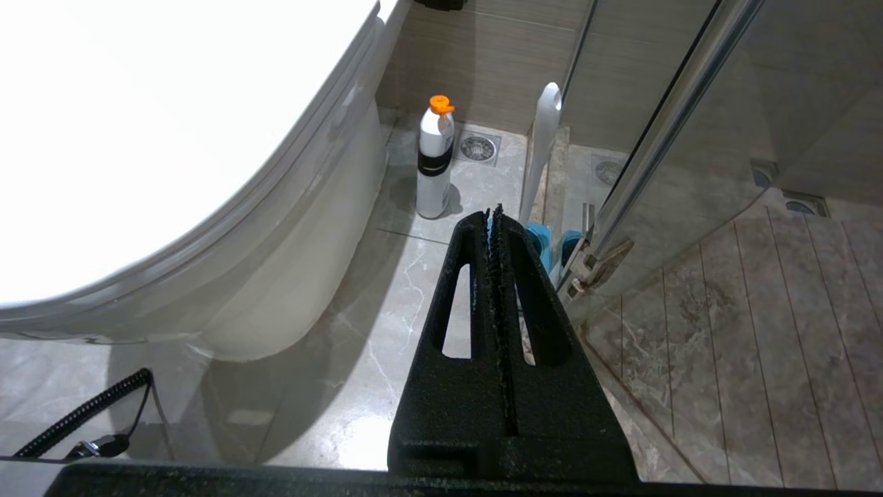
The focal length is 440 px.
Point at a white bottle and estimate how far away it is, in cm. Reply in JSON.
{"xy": [435, 166], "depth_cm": 68.8}
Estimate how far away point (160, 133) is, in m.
0.380
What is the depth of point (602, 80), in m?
0.778
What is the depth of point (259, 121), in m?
0.384
